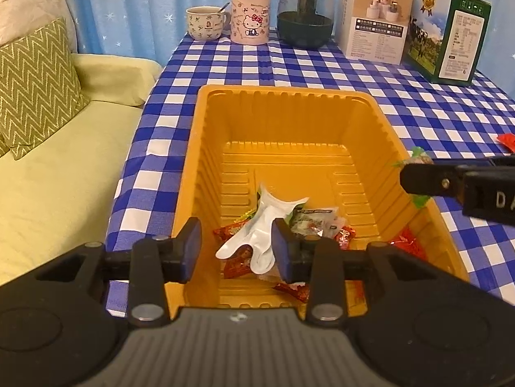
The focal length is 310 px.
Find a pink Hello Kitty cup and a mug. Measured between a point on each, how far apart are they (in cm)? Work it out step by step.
Pink Hello Kitty cup: at (250, 13), depth ≈ 59.4 cm
Mug: at (205, 23), depth ≈ 61.3 cm
Difference in the image plane ≈ 9.7 cm
Depth difference = 61.3 - 59.4 = 1.9 cm
Straight-line distance = √(difference in the image plane² + depth difference²) = √(9.7² + 1.9²) = 9.9 cm
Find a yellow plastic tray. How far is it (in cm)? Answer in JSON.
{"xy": [201, 120], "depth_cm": 29.8}
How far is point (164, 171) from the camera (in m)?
0.33
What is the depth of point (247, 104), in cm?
35.1
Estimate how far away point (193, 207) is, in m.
0.22
